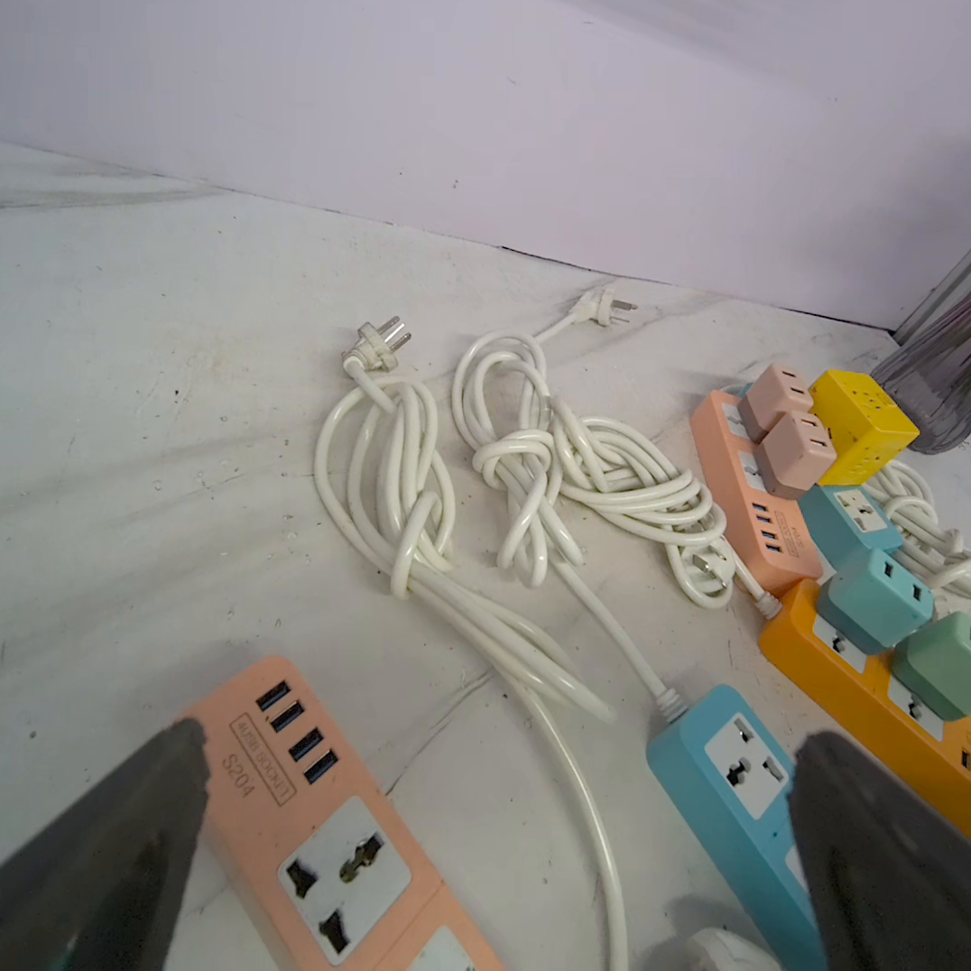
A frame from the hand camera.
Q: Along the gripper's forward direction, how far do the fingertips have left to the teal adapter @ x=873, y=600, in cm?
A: 20.5 cm
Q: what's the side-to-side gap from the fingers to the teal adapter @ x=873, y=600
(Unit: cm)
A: right: 21.0 cm
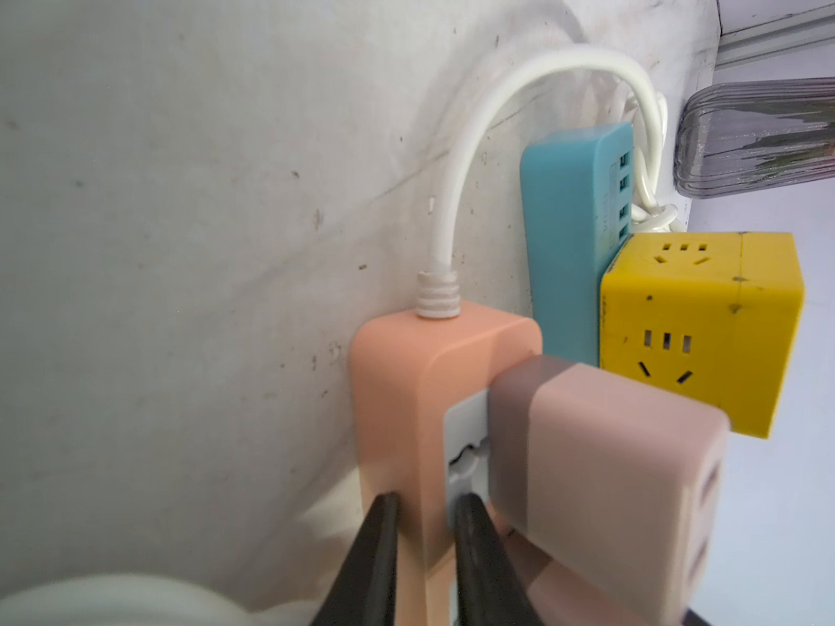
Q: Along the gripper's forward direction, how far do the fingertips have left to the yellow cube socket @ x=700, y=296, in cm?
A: 5.7 cm
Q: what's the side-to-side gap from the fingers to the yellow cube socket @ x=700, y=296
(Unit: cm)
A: right: 9.9 cm
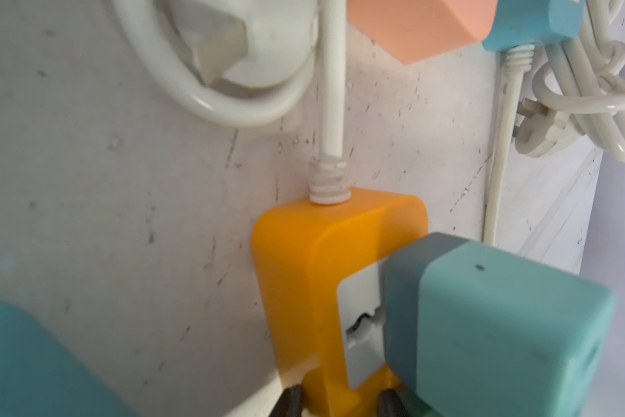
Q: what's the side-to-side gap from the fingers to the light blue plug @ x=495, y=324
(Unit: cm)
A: right: 3.1 cm
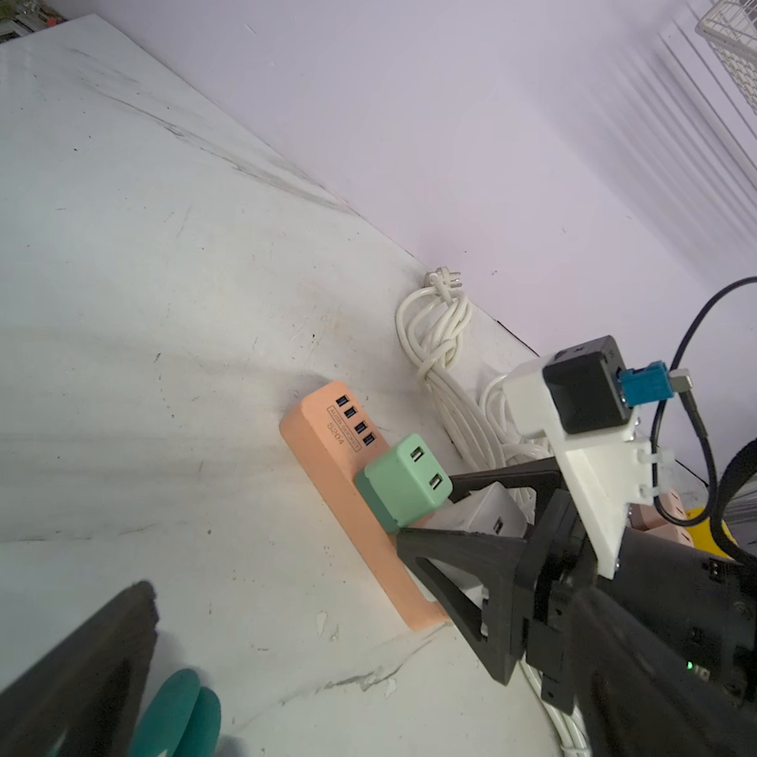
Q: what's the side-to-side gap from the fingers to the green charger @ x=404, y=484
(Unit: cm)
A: right: 2.1 cm
